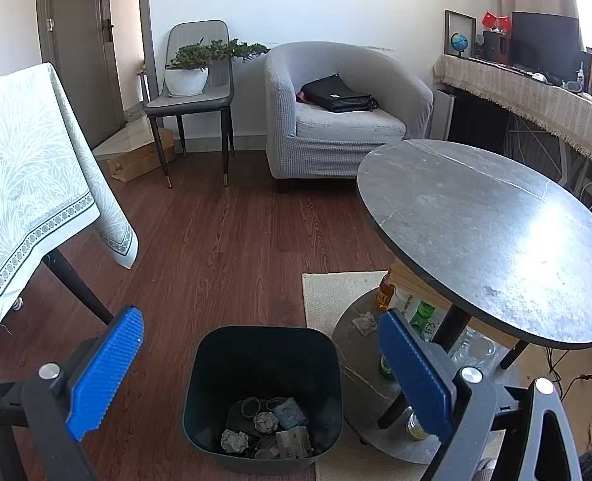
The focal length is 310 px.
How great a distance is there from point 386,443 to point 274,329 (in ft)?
1.01

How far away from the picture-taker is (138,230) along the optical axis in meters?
1.14

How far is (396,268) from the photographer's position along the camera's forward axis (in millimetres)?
460

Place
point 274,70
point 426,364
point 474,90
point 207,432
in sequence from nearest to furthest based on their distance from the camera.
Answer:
point 426,364
point 207,432
point 274,70
point 474,90

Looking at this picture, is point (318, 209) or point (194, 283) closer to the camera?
point (194, 283)

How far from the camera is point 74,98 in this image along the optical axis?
1.64m

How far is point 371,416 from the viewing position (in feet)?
1.62

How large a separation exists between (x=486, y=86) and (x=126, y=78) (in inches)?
114.41

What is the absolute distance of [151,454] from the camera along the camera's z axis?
49.4cm

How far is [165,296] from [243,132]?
3.927ft

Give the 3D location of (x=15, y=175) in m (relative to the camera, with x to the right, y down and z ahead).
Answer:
(-0.380, -0.085, 0.275)

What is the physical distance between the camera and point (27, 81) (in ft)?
0.84

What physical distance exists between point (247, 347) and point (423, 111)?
44.28 inches

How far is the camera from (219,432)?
52.5 centimetres

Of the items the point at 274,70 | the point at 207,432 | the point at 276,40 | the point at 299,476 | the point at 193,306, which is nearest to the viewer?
the point at 207,432

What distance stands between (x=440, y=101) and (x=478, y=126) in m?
0.27

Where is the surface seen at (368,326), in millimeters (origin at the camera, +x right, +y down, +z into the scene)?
(168, 195, 666)

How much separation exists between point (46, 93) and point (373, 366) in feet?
2.54

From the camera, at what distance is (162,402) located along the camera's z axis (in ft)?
1.98

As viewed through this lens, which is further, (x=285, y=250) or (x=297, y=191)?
(x=297, y=191)

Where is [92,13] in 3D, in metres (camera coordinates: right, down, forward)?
(-1.587, -1.853, 1.516)

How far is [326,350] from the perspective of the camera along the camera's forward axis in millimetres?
478

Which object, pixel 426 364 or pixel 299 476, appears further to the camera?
pixel 299 476
